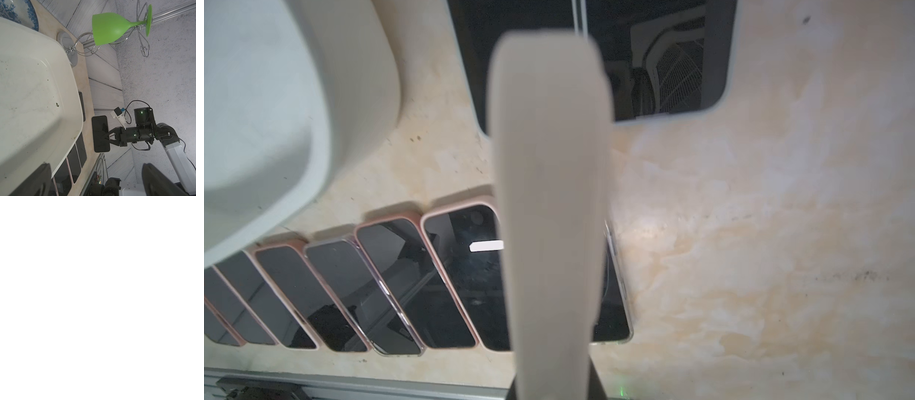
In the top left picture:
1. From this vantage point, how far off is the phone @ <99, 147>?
Approximately 46.5 centimetres.
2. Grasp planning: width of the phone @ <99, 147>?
I'd put it at 6.4 centimetres.
